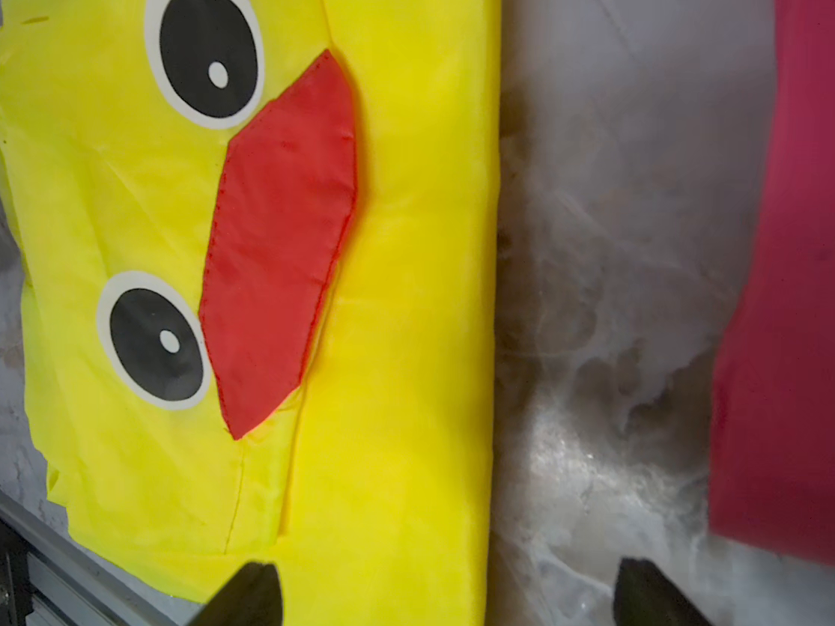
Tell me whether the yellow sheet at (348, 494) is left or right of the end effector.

Going by the photo, left.

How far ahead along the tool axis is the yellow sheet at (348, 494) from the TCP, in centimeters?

The yellow sheet at (348, 494): 5.2 cm.

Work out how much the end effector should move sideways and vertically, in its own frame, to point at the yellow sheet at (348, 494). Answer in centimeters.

You'd move 3.3 cm left and 3.2 cm down.

